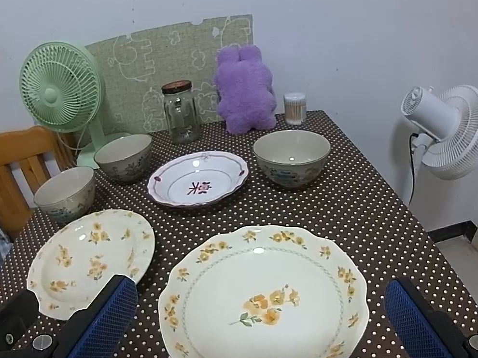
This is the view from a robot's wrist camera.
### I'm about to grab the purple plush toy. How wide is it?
13 cm

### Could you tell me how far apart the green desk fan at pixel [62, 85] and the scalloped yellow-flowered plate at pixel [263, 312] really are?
55 cm

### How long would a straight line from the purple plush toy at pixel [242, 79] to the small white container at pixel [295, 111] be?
15 cm

